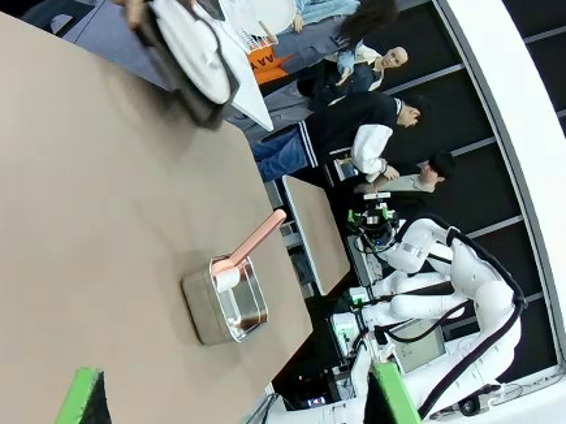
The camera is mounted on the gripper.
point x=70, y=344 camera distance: 0.40 m
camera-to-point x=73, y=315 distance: 0.42 m
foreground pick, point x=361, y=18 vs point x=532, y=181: point x=361, y=18
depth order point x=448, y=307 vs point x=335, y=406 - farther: point x=448, y=307
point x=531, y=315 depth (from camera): 4.25 m
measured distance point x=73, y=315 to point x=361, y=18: 2.93 m
